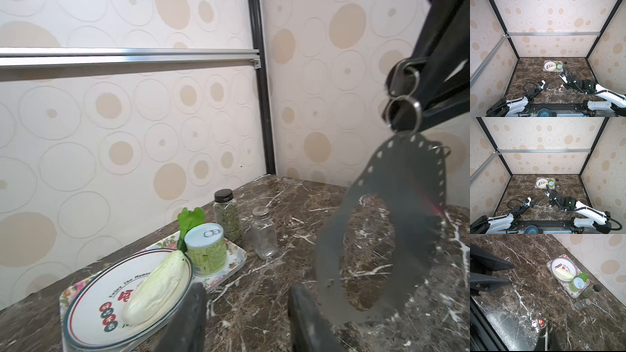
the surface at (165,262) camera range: 414 mm
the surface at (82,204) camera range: 564 mm
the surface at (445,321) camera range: 290 mm
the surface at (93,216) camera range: 583 mm
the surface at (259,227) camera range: 444 mm
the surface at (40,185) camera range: 510 mm
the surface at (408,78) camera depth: 129 mm
